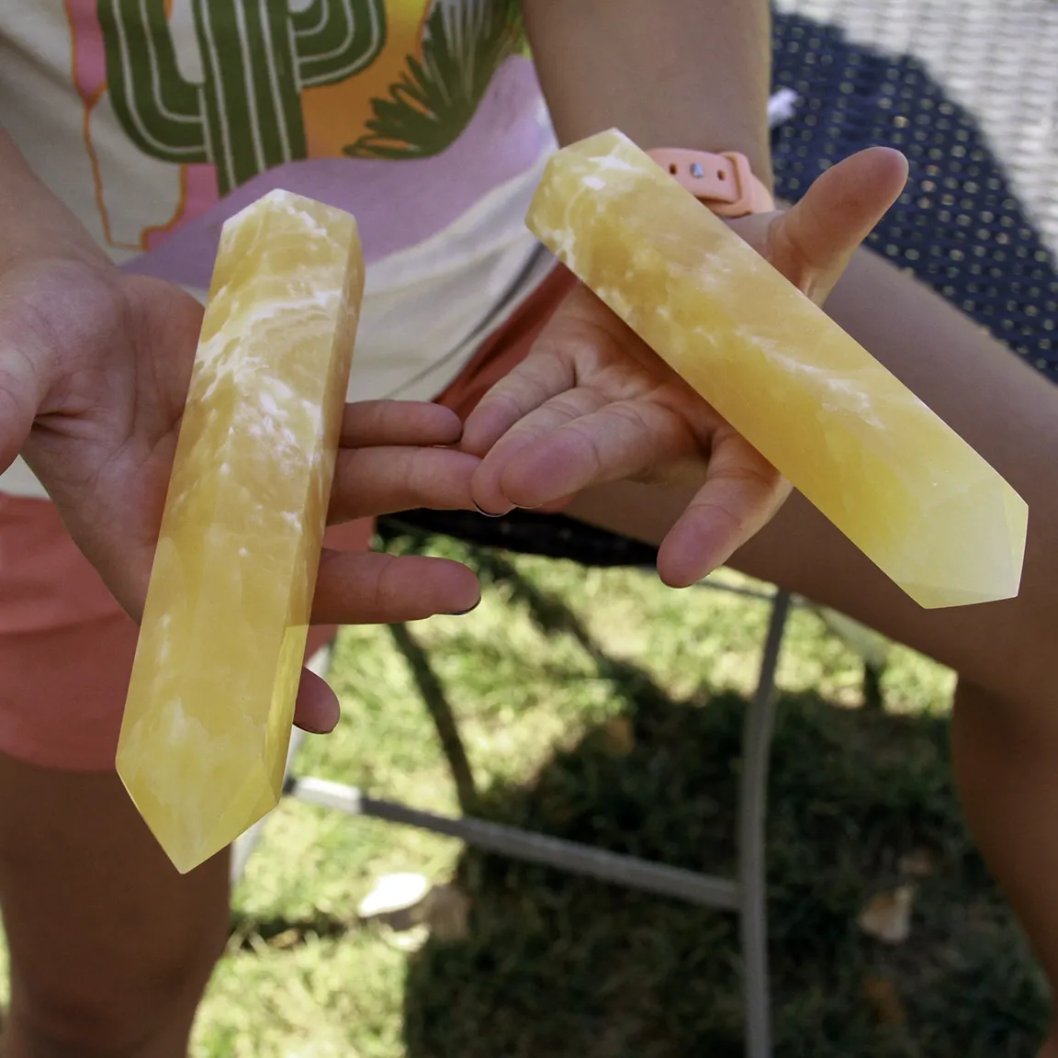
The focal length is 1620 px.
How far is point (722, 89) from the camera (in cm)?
55.4
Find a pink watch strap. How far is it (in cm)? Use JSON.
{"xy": [717, 180], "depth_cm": 52.6}
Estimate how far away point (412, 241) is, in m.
0.575
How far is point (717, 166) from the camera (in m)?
0.530
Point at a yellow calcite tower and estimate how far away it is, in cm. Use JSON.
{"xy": [244, 530], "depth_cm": 43.8}
